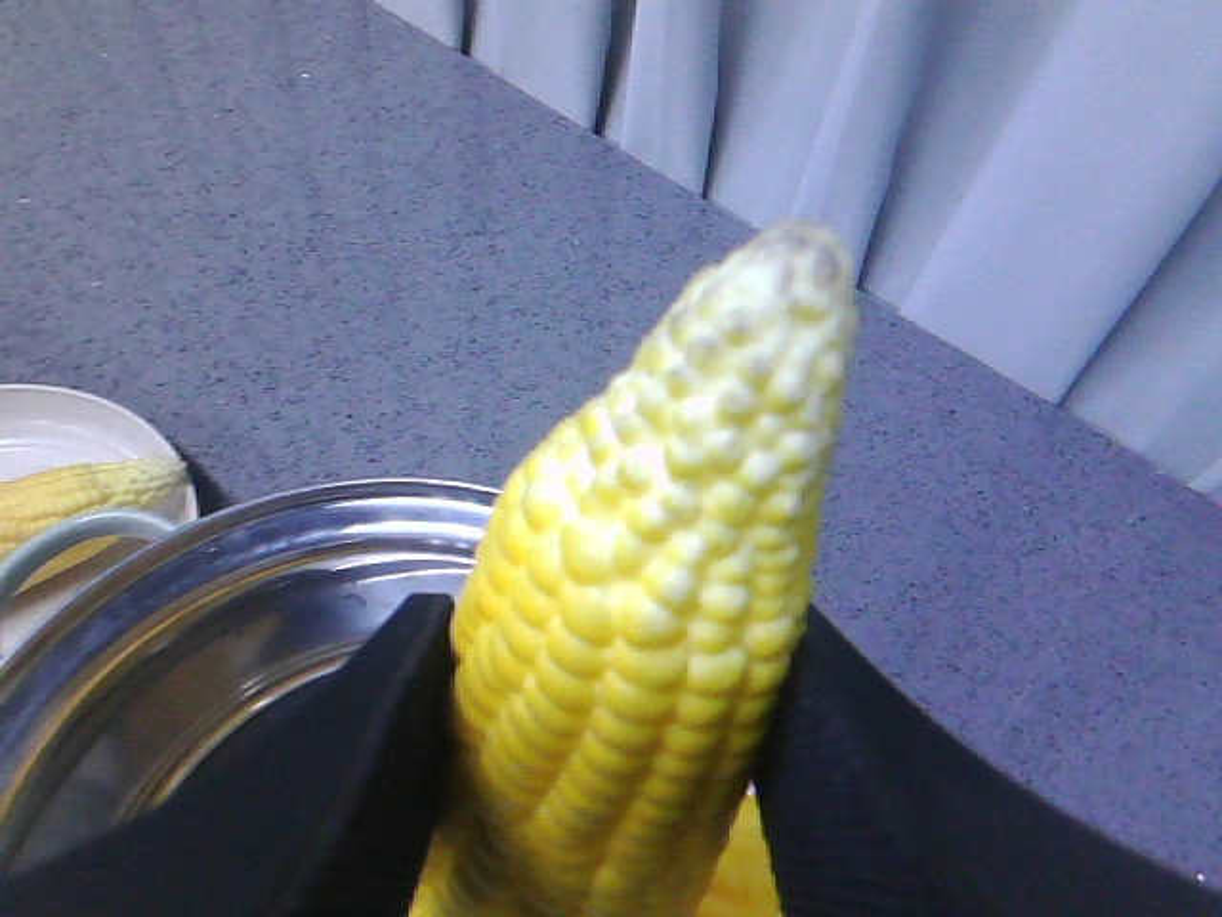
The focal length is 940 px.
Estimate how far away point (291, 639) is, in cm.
33.2
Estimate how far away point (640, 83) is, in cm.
60.4
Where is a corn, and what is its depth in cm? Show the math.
Pixel: (631, 619)
Opposite edges: (480, 550), (806, 603)
Span in pixels = sqrt((806 - 480)^2 + (603 - 550)^2) = 330 px
True span: about 3.6 cm
Distance from the camera = focal length * true span / span in pixels = 940 * 3.6 / 330 = 10.3 cm
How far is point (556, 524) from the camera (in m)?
0.10
